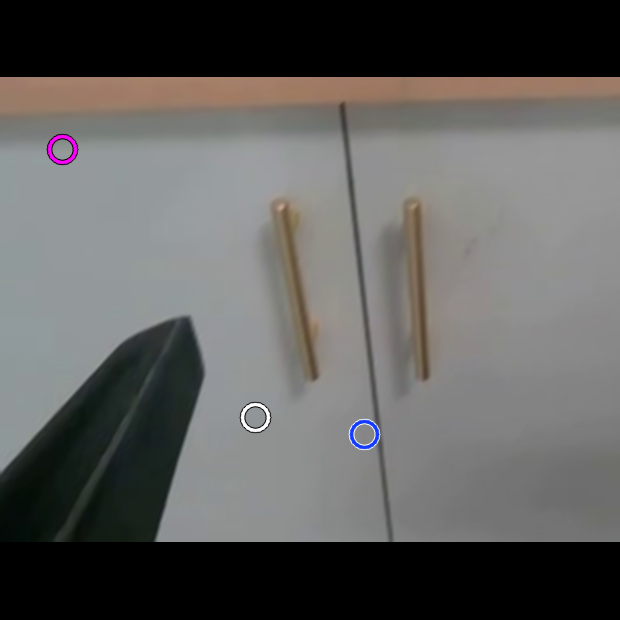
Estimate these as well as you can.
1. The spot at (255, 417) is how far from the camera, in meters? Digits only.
0.609
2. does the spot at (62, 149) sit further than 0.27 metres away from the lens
Yes.
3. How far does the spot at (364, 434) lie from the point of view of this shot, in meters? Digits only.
0.611
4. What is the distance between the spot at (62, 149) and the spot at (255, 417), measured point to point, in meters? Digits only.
0.241
